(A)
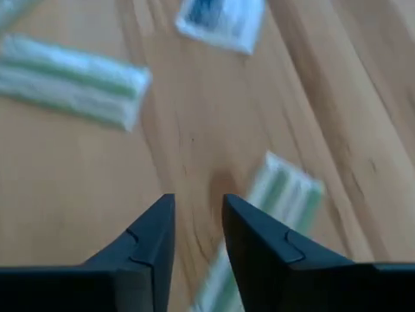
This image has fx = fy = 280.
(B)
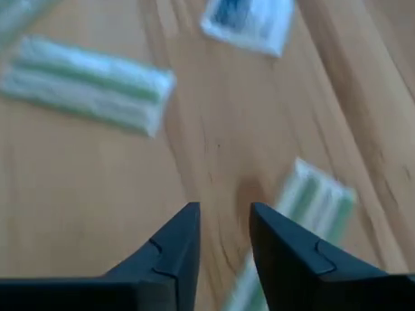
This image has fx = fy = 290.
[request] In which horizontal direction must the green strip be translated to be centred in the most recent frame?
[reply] right
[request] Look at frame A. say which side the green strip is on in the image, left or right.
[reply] left
